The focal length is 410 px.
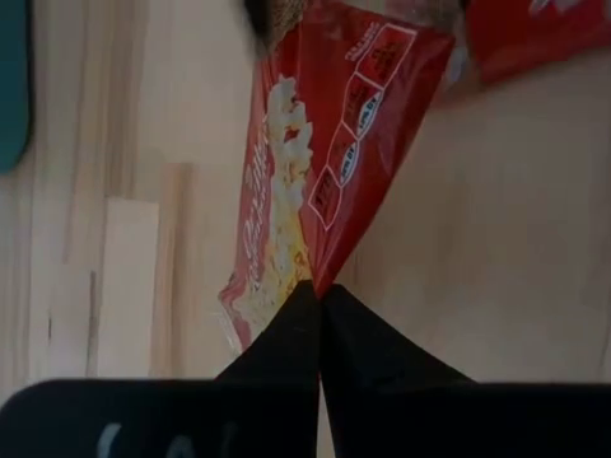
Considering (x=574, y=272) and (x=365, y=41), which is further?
(x=574, y=272)

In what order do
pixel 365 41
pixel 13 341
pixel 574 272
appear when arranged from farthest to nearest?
pixel 13 341
pixel 574 272
pixel 365 41

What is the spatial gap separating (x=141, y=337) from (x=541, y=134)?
249 millimetres

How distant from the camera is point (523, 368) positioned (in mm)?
191

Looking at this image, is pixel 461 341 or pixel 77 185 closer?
pixel 461 341

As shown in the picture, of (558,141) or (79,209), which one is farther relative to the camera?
(79,209)

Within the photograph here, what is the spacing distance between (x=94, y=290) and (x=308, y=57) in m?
0.232

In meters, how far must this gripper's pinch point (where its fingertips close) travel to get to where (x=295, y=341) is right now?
0.039

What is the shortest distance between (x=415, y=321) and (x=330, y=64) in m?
0.143

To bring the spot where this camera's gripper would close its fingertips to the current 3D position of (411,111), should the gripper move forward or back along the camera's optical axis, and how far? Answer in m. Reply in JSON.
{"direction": "back", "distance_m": 0.021}

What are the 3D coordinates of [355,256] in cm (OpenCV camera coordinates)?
(2.6, 1.4, 21.6)

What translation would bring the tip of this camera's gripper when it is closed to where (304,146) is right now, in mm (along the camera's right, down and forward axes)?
(-5, -42, 3)

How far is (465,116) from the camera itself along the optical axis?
0.193 m

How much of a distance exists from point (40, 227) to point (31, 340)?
0.280 ft

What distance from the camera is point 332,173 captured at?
102 mm

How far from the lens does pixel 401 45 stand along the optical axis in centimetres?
8.8

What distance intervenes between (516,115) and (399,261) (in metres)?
0.084

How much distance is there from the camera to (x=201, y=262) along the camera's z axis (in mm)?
244

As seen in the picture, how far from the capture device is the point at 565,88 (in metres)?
0.181

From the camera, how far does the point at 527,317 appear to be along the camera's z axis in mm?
189

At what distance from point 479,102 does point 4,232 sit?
0.330 metres

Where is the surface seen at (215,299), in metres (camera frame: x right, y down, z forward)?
(-0.054, 0.042, 0.242)

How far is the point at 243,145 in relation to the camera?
9.16 inches

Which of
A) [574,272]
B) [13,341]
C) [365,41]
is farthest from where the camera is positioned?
[13,341]

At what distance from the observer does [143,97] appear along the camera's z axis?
253 mm

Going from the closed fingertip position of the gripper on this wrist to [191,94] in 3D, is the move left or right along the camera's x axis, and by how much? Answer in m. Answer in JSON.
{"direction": "left", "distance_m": 0.073}

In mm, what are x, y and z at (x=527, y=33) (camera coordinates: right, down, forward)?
(93, -82, 177)
